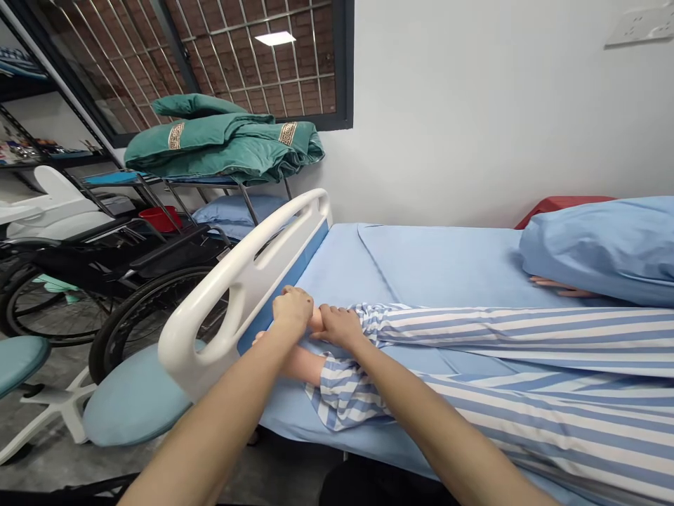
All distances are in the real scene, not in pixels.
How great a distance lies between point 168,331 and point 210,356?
0.105m

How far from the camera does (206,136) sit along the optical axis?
2.731 feet

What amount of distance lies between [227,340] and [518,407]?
1.534 ft

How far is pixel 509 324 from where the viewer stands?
1.492 ft

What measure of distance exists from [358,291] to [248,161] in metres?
0.772

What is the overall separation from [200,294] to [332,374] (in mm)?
283

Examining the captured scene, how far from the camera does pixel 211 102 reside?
0.929 m

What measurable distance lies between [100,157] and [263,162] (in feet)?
5.804

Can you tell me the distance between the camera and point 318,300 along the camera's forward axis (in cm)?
59.6

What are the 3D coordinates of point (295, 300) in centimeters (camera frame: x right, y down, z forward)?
(-7.6, 11.3, 38.9)

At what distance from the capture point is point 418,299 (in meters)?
0.607

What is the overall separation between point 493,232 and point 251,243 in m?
0.945

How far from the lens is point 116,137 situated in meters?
1.505

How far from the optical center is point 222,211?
1.357 m

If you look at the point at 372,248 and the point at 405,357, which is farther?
the point at 372,248

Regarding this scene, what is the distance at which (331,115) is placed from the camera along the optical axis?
43.62 inches

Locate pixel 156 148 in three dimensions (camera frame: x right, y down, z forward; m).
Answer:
(-0.837, -0.642, 0.945)

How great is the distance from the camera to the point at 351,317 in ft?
1.527

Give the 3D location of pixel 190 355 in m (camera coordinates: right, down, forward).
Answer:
(-0.215, 0.198, 0.302)
